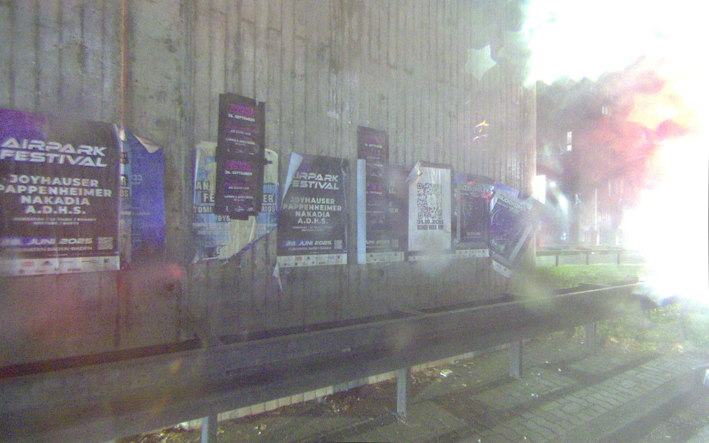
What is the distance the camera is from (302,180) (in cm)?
282

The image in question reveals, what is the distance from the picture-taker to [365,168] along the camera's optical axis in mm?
3089

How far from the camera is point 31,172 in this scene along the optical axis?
1.94 meters

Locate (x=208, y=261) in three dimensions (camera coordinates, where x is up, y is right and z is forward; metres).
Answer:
(-0.24, -1.00, 2.43)

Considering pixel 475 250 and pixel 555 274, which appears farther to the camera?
pixel 555 274

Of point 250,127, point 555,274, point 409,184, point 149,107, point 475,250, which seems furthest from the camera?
point 555,274

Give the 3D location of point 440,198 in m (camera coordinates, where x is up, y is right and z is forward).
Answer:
(0.25, 0.83, 3.61)

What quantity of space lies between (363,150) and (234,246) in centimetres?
131

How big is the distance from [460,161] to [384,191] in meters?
1.04

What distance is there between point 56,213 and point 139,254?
1.50 ft

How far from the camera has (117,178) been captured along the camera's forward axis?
7.17ft

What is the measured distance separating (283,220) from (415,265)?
138cm

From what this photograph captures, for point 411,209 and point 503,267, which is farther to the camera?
point 503,267

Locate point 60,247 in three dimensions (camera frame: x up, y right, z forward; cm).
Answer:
(-12, -163, 199)

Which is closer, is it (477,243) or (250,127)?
(250,127)

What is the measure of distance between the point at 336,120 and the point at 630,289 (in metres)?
3.38

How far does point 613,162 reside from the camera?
155ft

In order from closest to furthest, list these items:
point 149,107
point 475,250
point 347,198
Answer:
1. point 149,107
2. point 347,198
3. point 475,250

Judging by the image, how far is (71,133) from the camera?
2.03 metres

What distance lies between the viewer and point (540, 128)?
4.14 m

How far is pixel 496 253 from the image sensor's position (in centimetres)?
391

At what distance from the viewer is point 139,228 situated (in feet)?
7.44

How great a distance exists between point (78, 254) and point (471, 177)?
3.35 metres
